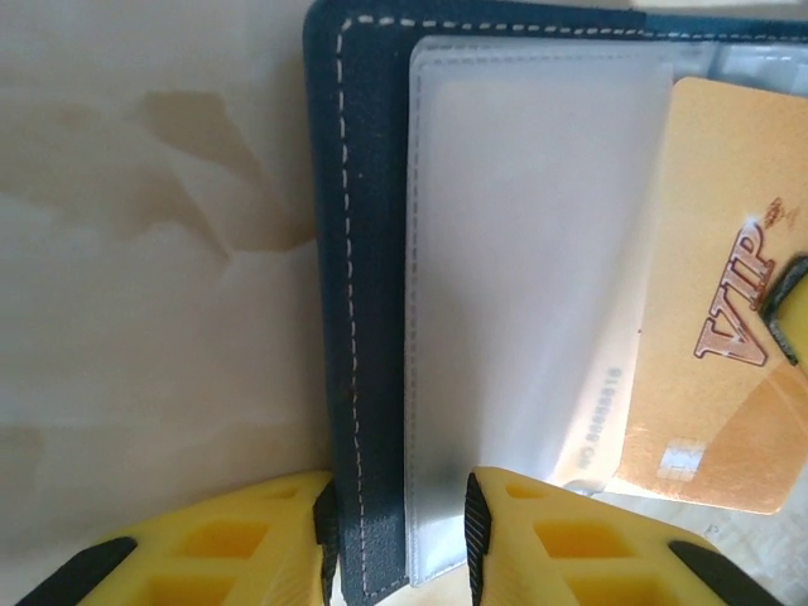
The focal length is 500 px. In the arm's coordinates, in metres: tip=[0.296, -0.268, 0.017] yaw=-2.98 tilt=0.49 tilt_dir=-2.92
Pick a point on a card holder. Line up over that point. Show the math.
Card holder: pixel (360, 43)
Where the gripper would land: (399, 488)
Error right in the image ≈ -0.006 m
Error up in the image ≈ 0.075 m
Image right, in the arm's axes = (cos(yaw), sin(yaw)) = (cos(-2.98), sin(-2.98)) = (-0.987, -0.161)
Image up, in the arm's axes = (-sin(yaw), cos(yaw)) = (0.161, -0.987)
Move = error right * image right + error up * image up = -0.006 * (-0.987, -0.161) + 0.075 * (0.161, -0.987) = (0.018, -0.073) m
Target = tip + move = (0.296, -0.268) + (0.018, -0.073) = (0.314, -0.341) m
Length of the move = sqrt(0.018^2 + (-0.073)^2) = 0.075 m
Lined up already (within 0.02 m)? 0.075 >= 0.02, so no
